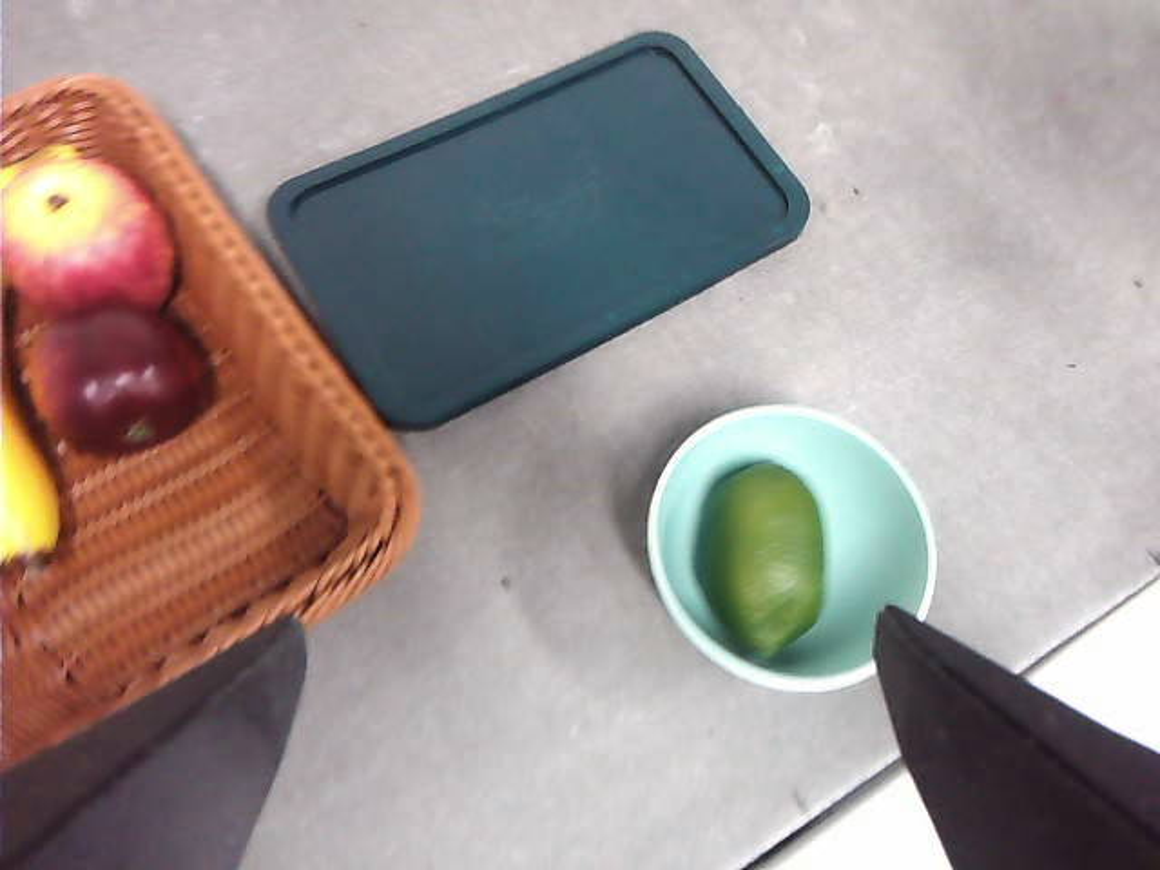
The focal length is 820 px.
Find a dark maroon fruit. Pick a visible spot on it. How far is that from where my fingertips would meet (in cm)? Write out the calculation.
Where the fingertips would meet: at (600, 633), depth ≈ 12.3 cm
Dark maroon fruit: at (120, 377), depth ≈ 33.6 cm
Forward = object depth - fingertip depth = 33.6 - 12.3 = 21.3 cm
Right of the fingertips ≈ -19.3 cm
Down from the fingertips ≈ -5.3 cm
Total distance = sqrt(forward^2 + right^2 + down^2) = sqrt(21.3^2 + (-19.3)^2 + (-5.3)^2) = 29.2 cm
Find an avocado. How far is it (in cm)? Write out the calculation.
Location: (763, 553)
Edges: (759, 463), (766, 658)
Apparent span = sqrt((766 - 759)^2 + (658 - 463)^2) = 195 px
Real span ≈ 8.4 cm
Distance from the camera = focal length * real span / apparent span = 820 * 8.4 / 195 = 35.3 cm
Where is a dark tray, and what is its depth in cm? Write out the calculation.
Location: (544, 216)
Edges: (319, 324), (746, 117)
Apparent span = sqrt((746 - 319)^2 + (324 - 117)^2) = 475 px
Real span ≈ 26.7 cm
Distance from the camera = focal length * real span / apparent span = 820 * 26.7 / 475 = 46.1 cm
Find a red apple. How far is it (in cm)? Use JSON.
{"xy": [82, 231], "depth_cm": 34.7}
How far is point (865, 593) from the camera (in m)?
0.36
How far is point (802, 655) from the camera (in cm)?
34.7
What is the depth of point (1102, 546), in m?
0.40
